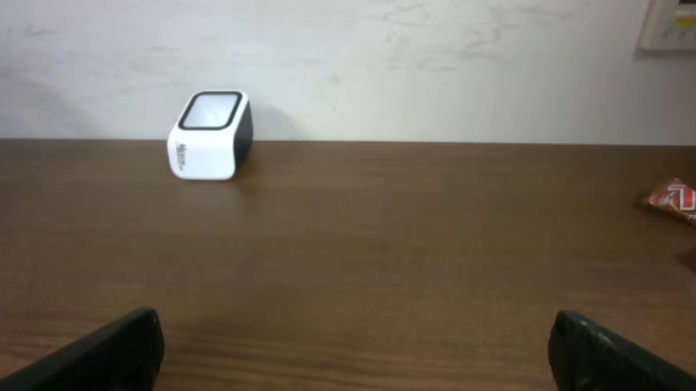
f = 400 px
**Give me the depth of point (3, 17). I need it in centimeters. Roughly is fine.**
about 60 cm

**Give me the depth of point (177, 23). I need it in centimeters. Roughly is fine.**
about 57 cm

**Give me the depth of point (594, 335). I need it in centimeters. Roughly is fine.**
about 8 cm

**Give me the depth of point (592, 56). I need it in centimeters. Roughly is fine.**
about 54 cm

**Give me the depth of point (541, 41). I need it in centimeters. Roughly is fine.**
about 53 cm

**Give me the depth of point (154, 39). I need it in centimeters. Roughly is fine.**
about 59 cm

